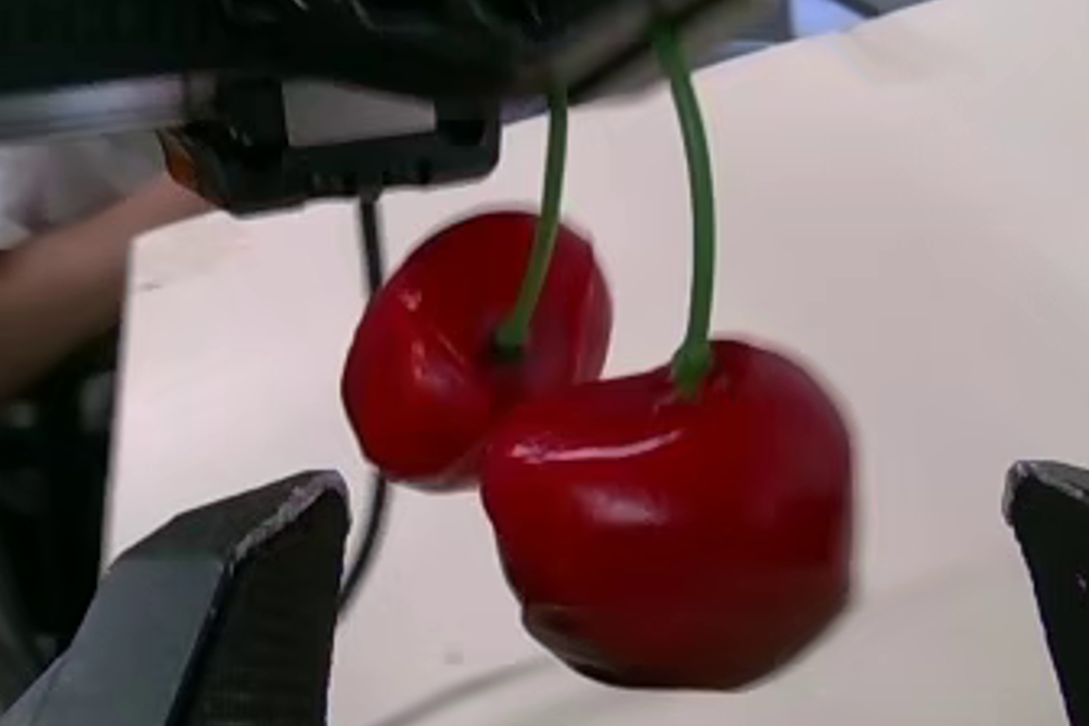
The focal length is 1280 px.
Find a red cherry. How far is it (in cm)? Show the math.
Location: (672, 533)
Opposite edges: (509, 584), (849, 477)
Size in the image = sqrt((849 - 509)^2 + (584 - 477)^2) = 356 px
True size: about 2.7 cm
Depth = focal length * true size / size in the image = 1280 * 2.7 / 356 = 9.7 cm
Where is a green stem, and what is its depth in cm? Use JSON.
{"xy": [513, 338], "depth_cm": 12.4}
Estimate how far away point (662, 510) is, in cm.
9.2
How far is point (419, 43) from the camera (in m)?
0.110
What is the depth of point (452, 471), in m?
0.130
